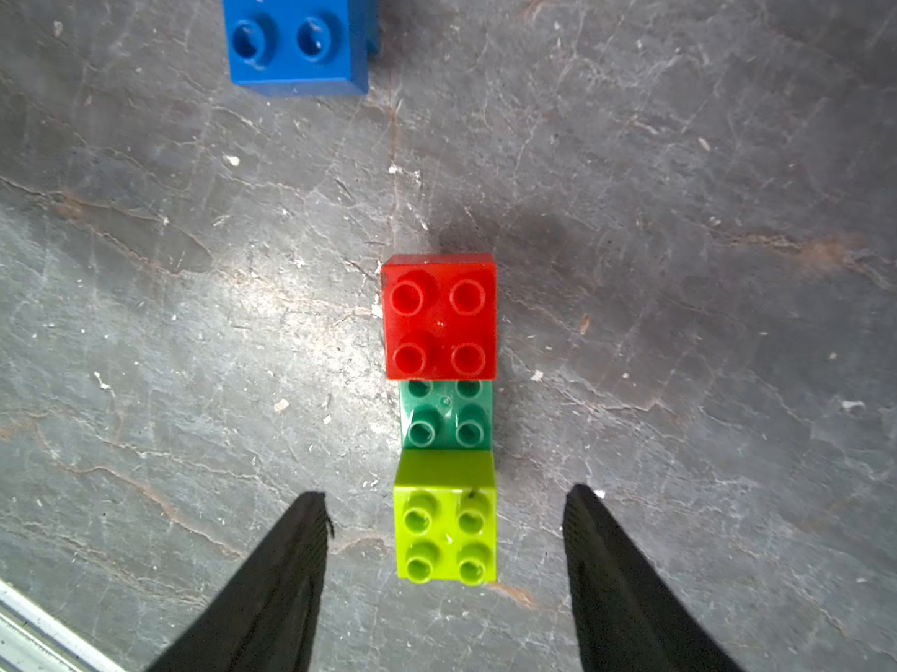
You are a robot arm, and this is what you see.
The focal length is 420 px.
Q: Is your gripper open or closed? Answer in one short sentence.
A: My gripper is open.
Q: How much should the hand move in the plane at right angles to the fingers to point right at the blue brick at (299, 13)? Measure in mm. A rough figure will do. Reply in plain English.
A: Roughly 35 millimeters to the left and 98 millimeters up.
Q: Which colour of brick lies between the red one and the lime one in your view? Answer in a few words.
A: The green brick
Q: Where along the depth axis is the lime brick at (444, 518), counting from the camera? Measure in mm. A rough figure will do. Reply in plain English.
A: That's 128 millimeters.
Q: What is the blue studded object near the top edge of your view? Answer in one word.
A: Brick
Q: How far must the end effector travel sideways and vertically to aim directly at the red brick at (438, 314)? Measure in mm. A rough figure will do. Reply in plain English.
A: 1 millimeter to the left and 32 millimeters up, then it's aligned.
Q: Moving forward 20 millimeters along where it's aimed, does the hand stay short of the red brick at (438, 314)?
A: Yes
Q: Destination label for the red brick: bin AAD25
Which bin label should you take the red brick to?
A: Bin AAD25
